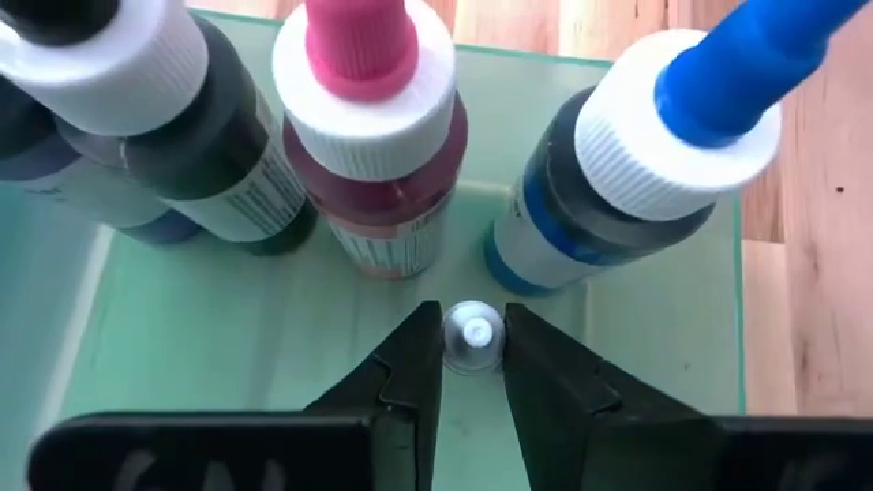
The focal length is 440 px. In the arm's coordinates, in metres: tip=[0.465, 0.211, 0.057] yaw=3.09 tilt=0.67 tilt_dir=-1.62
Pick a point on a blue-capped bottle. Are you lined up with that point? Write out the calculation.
Blue-capped bottle: pixel (634, 156)
Spot straight below the gripper: (480, 326)
Offset right in the picture ≈ 0.018 m
Offset up in the picture ≈ 0.016 m
Picture right, in the arm's axes = (cos(yaw), sin(yaw)) = (cos(3.09), sin(3.09)) = (-0.999, 0.052)
Picture up, in the arm's axes = (-sin(yaw), cos(yaw)) = (-0.052, -0.999)
Move = offset right × picture right + offset up × picture up = 0.018 × (-0.999, 0.052) + 0.016 × (-0.052, -0.999) = (-0.019, -0.015) m
Target = tip + move = (0.465, 0.211) + (-0.019, -0.015) = (0.446, 0.196) m
Distance to move = √((-0.019)² + (-0.015)²) = 0.024 m
Lined up (within 0.02 m)? 0.024 ≥ 0.02, so no
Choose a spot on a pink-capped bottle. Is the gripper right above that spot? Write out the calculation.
Pink-capped bottle: pixel (375, 134)
Spot straight below the gripper: (480, 326)
Offset right in the picture ≈ -0.019 m
Offset up in the picture ≈ 0.018 m
Picture right, in the arm's axes = (cos(yaw), sin(yaw)) = (cos(3.09), sin(3.09)) = (-0.999, 0.052)
Picture up, in the arm's axes = (-sin(yaw), cos(yaw)) = (-0.052, -0.999)
Move = offset right × picture right + offset up × picture up = -0.019 × (-0.999, 0.052) + 0.018 × (-0.052, -0.999) = (0.018, -0.019) m
Target = tip + move = (0.465, 0.211) + (0.018, -0.019) = (0.483, 0.192) m
Distance to move = √(0.018² + (-0.019)²) = 0.026 m
Lined up (within 0.02 m)? 0.026 ≥ 0.02, so no
